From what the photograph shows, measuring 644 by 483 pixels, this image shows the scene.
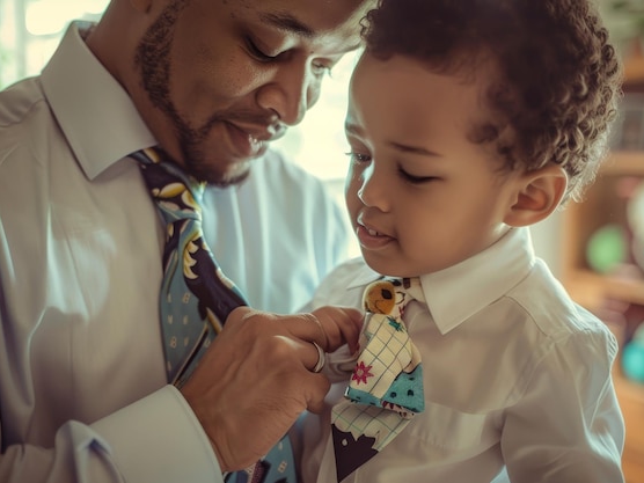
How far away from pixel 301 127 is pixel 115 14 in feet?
5.14

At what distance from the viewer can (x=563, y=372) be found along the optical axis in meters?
0.81

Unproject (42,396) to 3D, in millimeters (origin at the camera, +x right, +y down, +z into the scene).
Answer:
(-436, 242, 905)

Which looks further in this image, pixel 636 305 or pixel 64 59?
pixel 636 305

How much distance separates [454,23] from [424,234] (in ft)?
0.93

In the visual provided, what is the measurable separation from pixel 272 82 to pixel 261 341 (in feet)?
1.62

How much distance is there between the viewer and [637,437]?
2.45 meters

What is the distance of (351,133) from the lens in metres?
0.90

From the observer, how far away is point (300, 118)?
3.79 ft

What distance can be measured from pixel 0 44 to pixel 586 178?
2219mm

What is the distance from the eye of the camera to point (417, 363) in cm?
86

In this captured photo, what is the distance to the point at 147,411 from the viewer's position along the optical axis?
2.65 feet

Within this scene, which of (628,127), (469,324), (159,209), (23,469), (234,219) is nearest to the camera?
(23,469)

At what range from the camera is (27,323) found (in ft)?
2.79

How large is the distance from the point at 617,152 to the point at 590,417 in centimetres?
209

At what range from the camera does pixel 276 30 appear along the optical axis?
100 centimetres

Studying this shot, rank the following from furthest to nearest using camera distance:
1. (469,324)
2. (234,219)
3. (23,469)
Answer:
(234,219)
(469,324)
(23,469)

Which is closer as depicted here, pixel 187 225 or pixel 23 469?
pixel 23 469

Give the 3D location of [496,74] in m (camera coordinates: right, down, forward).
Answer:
(0.22, -0.22, 0.76)

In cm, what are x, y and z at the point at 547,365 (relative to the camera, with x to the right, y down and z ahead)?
(31, 17, 82)

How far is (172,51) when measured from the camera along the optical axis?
3.60 ft

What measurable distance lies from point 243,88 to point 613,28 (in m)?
2.20

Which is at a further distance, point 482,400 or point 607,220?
point 607,220
